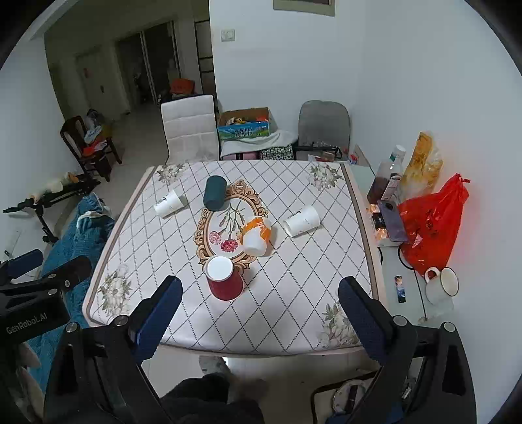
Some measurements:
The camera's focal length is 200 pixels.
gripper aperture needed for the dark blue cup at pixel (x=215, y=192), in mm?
I'd say 71 mm.
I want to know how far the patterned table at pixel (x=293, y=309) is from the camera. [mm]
I'd estimate 445 mm.
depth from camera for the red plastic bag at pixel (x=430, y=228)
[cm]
It's roughly 42.9 cm from the lens.
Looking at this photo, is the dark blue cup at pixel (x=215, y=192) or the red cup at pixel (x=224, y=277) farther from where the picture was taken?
My answer is the dark blue cup.
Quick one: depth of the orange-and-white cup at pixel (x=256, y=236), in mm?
500 mm or so.
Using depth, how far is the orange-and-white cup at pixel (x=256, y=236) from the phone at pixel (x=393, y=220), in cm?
About 43.6 cm, straight-line.
